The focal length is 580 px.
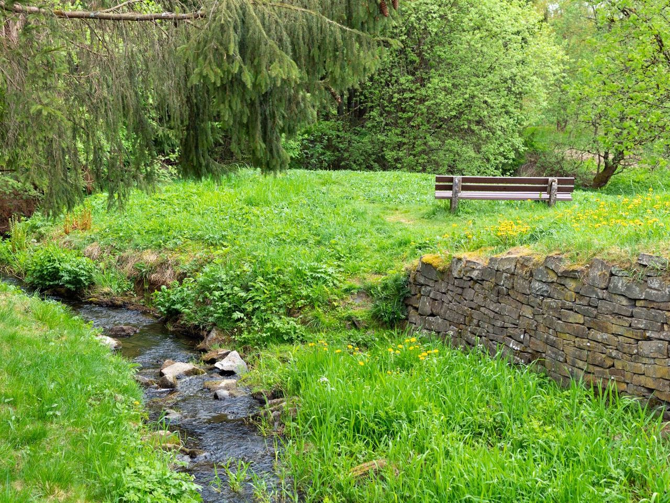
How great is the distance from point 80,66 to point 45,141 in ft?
2.59

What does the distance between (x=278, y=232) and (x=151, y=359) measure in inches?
153

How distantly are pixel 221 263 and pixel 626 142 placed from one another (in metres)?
9.56

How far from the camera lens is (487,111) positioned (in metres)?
22.0

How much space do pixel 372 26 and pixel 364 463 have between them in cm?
400

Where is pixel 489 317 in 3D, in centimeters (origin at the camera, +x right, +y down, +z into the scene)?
(191, 81, 720)

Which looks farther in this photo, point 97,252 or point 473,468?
point 97,252

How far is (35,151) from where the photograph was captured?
17.2 feet

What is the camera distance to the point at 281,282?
9.60 metres

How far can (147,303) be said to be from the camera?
36.8ft

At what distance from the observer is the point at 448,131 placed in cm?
2308

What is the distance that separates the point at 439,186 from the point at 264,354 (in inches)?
216

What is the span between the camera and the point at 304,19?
5137 mm

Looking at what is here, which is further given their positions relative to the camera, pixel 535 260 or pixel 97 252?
pixel 97 252

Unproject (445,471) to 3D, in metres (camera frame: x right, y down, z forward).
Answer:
(0.88, 1.76, 4.67)

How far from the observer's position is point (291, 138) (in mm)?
5855

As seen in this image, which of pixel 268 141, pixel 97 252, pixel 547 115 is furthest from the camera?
pixel 547 115

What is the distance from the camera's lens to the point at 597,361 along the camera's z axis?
5805 millimetres

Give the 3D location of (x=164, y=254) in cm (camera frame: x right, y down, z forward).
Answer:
(-343, 6, 1170)

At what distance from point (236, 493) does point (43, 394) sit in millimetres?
2066

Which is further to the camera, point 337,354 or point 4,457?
point 337,354

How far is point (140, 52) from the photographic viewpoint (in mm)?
5418

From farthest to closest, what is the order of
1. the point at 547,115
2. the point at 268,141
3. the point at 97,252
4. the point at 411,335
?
the point at 547,115, the point at 97,252, the point at 411,335, the point at 268,141
